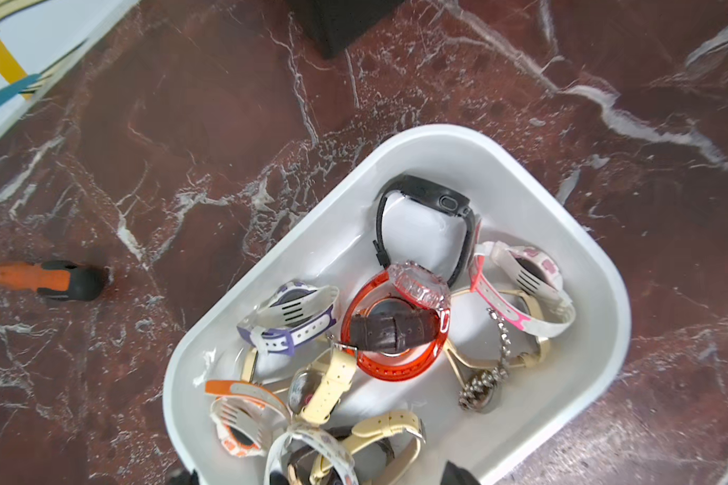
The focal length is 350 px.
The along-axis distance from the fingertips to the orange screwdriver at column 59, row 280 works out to 18.5 cm.
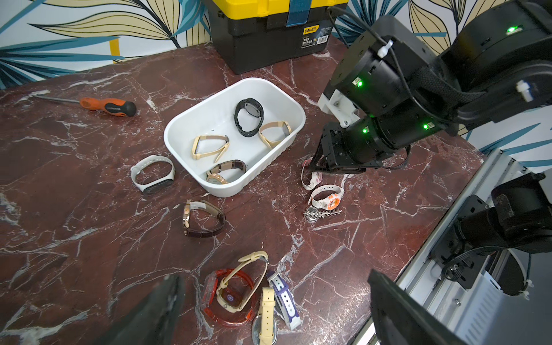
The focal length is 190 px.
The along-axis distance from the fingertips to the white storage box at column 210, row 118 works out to 33.4 cm.
